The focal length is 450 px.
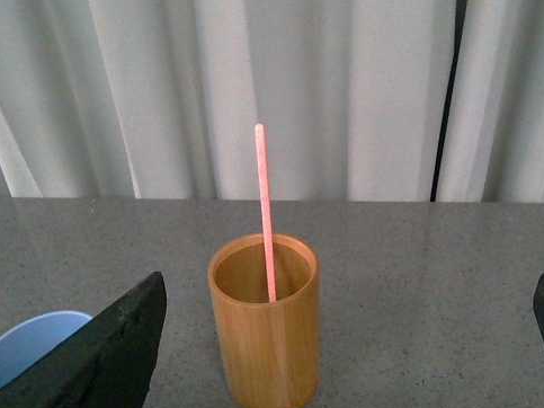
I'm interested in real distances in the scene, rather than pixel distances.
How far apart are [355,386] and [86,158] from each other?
0.53m

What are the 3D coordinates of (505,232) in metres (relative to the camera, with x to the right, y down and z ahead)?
(0.302, 0.038, 0.561)

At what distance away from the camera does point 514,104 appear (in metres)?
0.58

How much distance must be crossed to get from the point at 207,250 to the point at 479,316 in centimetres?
31.9

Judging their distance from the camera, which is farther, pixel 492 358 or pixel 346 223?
pixel 346 223

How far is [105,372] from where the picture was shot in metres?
0.08

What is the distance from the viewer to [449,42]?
51.9 centimetres

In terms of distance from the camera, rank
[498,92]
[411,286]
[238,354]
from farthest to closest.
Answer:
[498,92]
[411,286]
[238,354]

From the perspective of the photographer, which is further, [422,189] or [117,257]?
[422,189]

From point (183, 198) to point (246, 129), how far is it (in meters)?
0.16

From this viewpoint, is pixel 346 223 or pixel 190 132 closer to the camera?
pixel 346 223

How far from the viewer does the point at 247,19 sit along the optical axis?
1.661 feet

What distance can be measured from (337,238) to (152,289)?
0.49 metres

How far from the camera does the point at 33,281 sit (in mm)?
539

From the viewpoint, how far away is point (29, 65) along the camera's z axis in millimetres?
586

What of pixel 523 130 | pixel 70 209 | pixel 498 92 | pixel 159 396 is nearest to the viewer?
pixel 159 396

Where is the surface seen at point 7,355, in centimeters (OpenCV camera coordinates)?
(-18.2, 10.4, 32.6)

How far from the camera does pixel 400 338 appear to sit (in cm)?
42.9

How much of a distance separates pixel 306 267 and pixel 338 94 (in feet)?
1.05

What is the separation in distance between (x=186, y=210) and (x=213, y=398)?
0.31 m

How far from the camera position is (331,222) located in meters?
0.60

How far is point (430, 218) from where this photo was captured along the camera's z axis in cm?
59.7

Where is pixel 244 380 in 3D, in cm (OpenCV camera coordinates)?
(-2.0, 13.5, 35.0)
